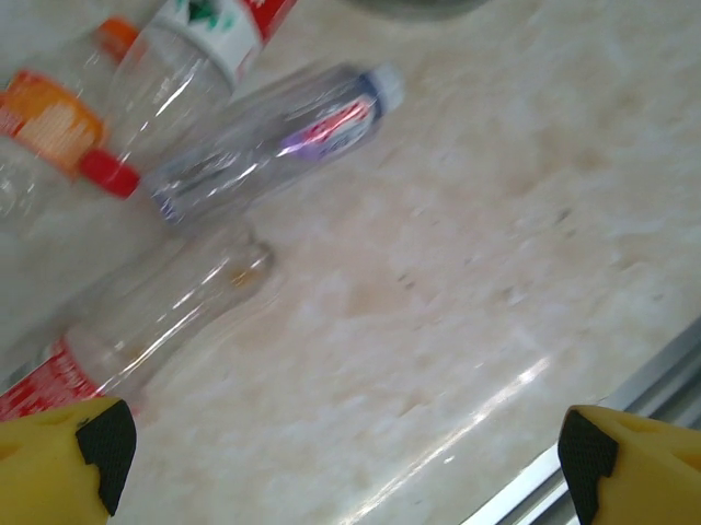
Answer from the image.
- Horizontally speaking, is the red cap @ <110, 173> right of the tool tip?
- No
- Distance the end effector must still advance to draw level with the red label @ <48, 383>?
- 9.8 cm
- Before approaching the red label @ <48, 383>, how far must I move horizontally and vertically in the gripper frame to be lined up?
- Left: 15.1 cm, down: 7.7 cm
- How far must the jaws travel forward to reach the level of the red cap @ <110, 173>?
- 18.2 cm
